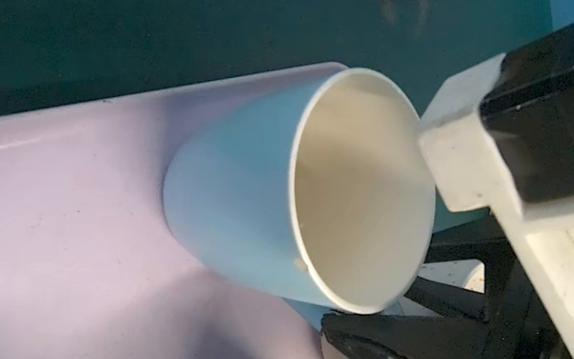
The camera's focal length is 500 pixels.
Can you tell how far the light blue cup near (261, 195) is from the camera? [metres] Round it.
0.17
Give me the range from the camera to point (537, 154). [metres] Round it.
0.12
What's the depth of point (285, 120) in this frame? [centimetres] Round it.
17
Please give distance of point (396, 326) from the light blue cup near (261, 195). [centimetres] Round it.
7
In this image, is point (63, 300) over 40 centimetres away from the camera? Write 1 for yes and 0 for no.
0
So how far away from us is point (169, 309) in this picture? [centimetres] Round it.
24
